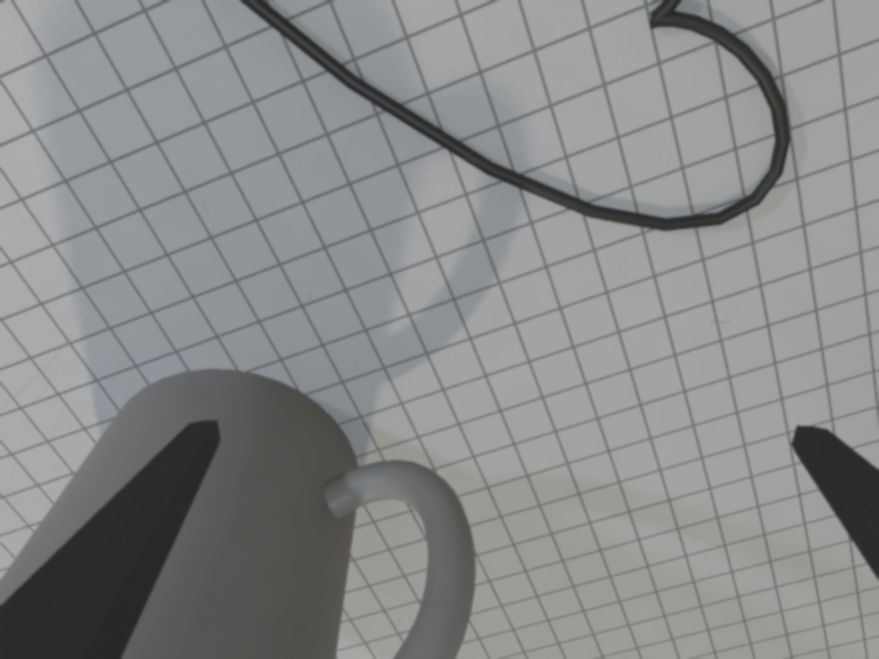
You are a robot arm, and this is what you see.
Query: Is the gripper's aim off the mug by no more than 5cm? True or false?
Result: False.
Query: What's the distance to the mug from the camera position?
Result: Approximately 15.0cm.
Query: quick check: the spot at (166,199) left or right of the tool tip
Result: Left.
Query: Where is the spot at (802,77) left-right relative to the gripper fingers, and how far?
Result: 7.1cm right.
Query: How much do the fingers need to go left or right to get in line with the spot at (327,135)?
Result: 3.8cm left.
Query: Along the approach axis only, how far from the fingertips to the spot at (802,77)?
Result: Approximately 7.9cm.
